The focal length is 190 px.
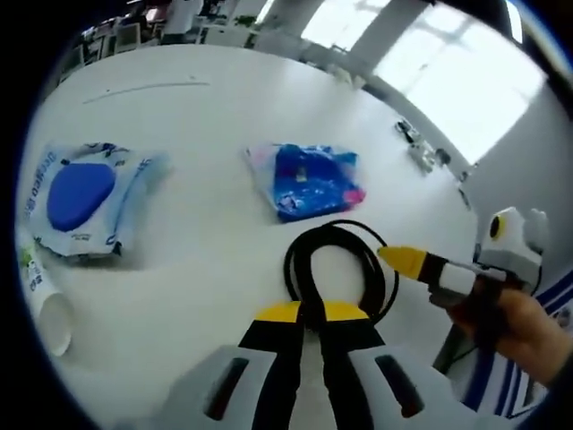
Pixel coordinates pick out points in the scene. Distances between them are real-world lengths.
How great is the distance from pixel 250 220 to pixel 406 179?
0.385m

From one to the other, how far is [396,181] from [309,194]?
0.825 feet

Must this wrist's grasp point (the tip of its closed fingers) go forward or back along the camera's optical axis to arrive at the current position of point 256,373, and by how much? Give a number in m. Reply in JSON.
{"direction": "back", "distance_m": 0.077}

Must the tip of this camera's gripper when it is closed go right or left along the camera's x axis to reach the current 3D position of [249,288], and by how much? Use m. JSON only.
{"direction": "left", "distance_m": 0.040}

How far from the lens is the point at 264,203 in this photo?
0.179 m

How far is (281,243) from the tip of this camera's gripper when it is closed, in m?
0.054

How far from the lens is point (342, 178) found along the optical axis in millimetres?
239

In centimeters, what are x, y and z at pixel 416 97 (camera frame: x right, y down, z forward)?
(130.5, -145.9, 159.8)

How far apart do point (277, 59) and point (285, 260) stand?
2.901 feet

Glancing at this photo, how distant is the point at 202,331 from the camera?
9.8 cm

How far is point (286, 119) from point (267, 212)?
20.2 centimetres

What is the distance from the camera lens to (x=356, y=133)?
40.3cm

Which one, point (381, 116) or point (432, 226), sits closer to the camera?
point (432, 226)

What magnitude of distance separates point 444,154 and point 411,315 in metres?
1.273

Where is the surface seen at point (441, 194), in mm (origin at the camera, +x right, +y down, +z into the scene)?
(481, -93, 543)

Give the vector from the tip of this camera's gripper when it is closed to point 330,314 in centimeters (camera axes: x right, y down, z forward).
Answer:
(1.5, -0.2, -3.5)

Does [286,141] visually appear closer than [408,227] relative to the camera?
Yes

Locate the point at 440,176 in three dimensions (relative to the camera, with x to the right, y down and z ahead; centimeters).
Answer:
(65.1, -21.7, 72.9)

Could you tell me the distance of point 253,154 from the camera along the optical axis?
18.7 cm

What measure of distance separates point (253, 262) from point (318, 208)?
3.57 inches

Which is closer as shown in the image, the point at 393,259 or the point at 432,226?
the point at 393,259

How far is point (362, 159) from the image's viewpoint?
0.332 m

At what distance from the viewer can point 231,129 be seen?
215mm

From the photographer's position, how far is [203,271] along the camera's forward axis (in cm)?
12.1

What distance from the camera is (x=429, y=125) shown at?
1591 millimetres

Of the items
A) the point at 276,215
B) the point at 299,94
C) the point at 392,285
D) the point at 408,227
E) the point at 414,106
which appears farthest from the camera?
the point at 414,106

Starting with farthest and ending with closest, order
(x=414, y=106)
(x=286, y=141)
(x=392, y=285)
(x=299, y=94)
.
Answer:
1. (x=414, y=106)
2. (x=299, y=94)
3. (x=286, y=141)
4. (x=392, y=285)
